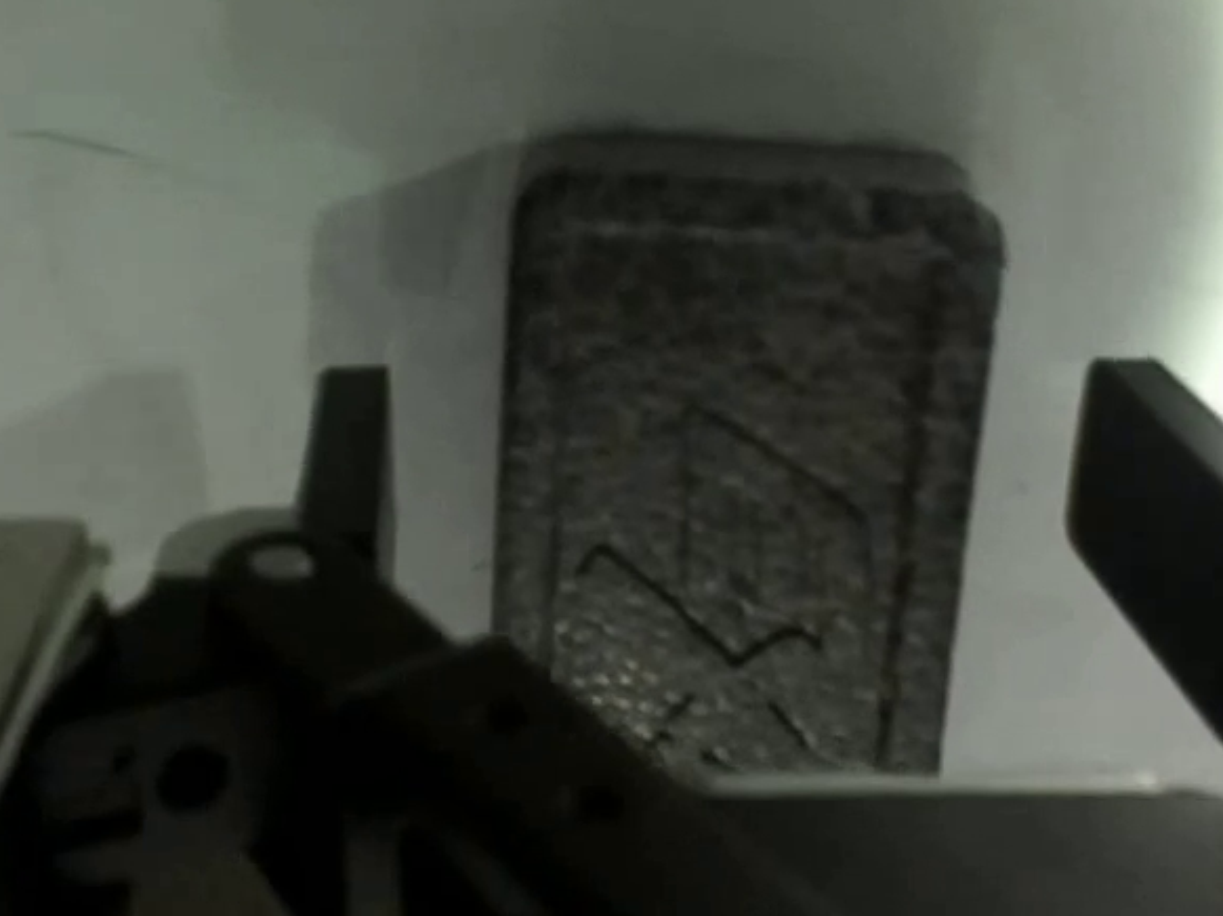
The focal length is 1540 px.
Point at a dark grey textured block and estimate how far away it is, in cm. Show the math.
Location: (751, 282)
Edges: (504, 442), (971, 474)
Size in pixels = sqrt((971 - 504)^2 + (474 - 442)^2) = 468 px
Physical size: about 4.8 cm
Distance from the camera = focal length * physical size / size in pixels = 1540 * 4.8 / 468 = 15.8 cm
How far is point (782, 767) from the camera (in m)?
0.16
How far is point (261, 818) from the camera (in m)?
0.12
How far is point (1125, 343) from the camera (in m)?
0.18
